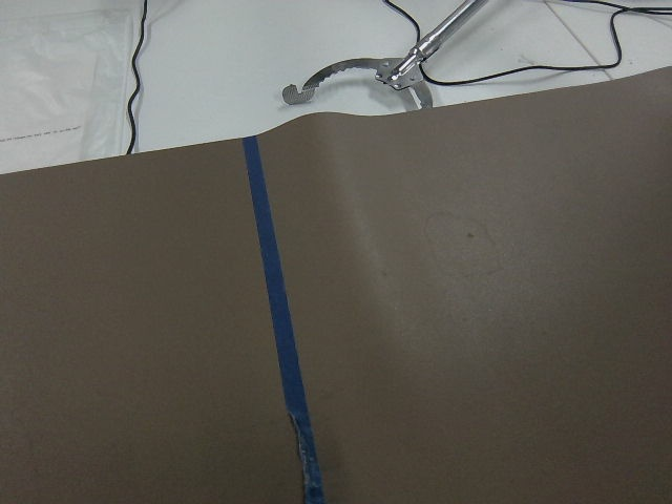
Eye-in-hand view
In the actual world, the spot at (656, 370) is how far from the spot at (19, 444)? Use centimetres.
32.0 cm
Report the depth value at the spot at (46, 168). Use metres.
0.334 m
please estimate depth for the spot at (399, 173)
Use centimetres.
32.8 cm
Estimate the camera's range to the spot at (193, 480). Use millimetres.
224 mm
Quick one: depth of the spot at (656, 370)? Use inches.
9.9 in
